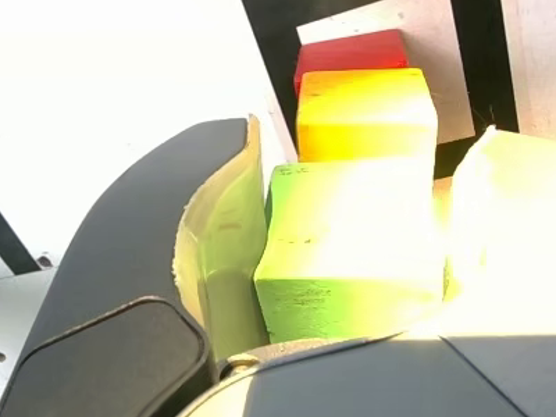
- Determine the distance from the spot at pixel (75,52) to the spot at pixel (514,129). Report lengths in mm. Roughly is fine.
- 199 millimeters.
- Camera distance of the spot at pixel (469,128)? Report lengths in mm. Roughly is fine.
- 240 millimeters.
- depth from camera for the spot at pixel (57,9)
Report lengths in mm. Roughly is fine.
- 228 millimeters.
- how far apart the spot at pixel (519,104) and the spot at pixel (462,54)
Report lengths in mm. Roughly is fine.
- 35 millimeters.
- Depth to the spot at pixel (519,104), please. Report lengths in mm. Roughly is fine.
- 233 millimeters.
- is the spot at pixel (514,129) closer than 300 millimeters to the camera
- Yes.
